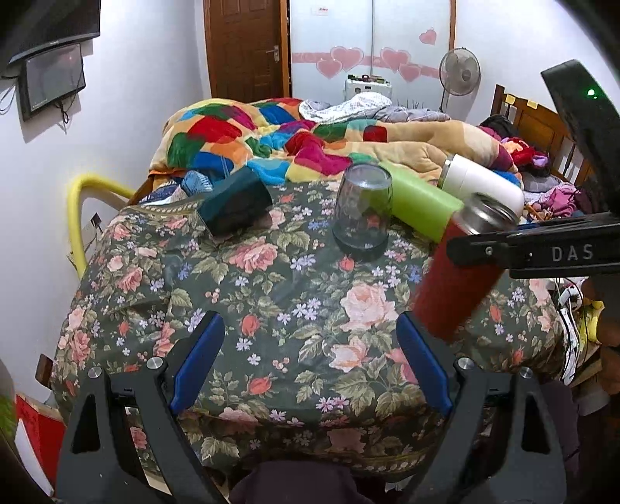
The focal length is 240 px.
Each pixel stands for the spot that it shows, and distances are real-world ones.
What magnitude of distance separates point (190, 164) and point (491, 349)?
0.78 meters

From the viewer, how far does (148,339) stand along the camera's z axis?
0.847 ft

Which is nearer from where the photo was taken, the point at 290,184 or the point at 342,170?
the point at 290,184

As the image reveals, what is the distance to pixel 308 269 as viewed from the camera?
269 mm

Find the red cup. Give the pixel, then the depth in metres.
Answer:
(457, 283), 0.146 metres

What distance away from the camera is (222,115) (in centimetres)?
70.3

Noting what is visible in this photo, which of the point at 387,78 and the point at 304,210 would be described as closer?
the point at 304,210

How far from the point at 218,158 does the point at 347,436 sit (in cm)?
67.8

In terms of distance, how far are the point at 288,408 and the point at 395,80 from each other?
2392 mm

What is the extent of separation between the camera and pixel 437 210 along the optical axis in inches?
10.08

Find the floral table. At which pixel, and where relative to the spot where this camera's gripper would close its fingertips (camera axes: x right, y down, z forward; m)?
(271, 310), offset (-0.040, 0.027, 0.106)

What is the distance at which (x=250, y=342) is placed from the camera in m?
0.21

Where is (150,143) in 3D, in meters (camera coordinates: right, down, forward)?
(-1.230, -0.811, 1.383)

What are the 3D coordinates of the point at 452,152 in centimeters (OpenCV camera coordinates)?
(45.2, -31.1, 61.9)

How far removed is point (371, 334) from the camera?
0.701 feet

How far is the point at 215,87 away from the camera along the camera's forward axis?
215.3 centimetres

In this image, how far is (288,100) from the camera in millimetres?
988

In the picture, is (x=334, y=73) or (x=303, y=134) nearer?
(x=303, y=134)

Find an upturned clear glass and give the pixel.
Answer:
(362,207)

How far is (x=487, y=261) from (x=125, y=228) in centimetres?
58.8
